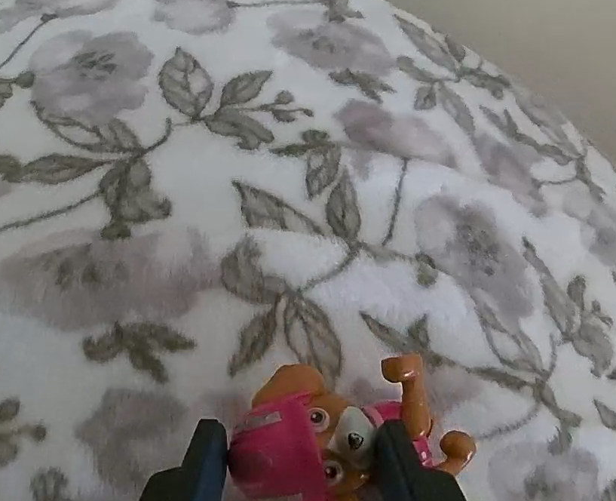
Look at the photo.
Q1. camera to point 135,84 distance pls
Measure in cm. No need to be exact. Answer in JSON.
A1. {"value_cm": 20}

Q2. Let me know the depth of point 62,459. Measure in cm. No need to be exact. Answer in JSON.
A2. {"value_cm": 12}

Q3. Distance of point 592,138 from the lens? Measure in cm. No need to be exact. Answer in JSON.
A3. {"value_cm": 34}

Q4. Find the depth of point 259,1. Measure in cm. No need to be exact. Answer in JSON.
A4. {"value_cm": 26}

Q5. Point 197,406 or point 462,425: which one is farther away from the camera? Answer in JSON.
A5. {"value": "point 462,425"}

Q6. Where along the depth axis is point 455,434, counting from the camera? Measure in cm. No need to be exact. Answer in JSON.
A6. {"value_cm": 13}

